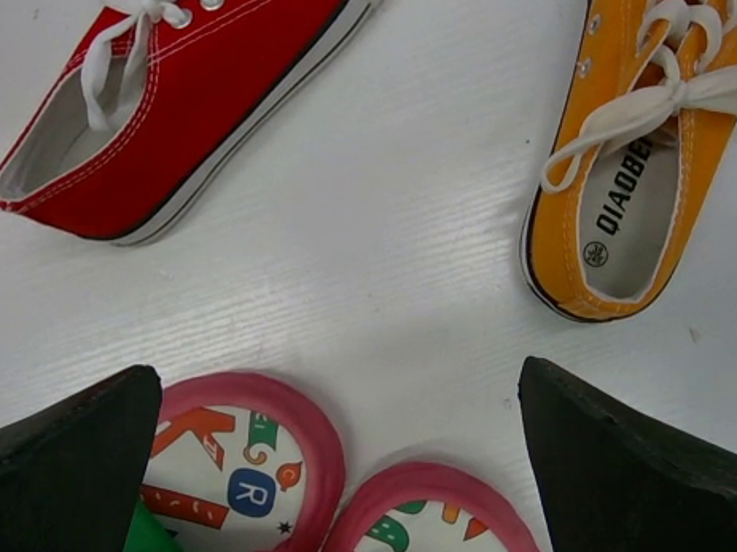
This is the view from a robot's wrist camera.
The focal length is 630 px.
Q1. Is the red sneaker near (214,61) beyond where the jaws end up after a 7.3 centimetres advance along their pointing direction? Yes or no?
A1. Yes

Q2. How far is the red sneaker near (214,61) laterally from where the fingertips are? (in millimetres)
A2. Best guess: 55 millimetres left.

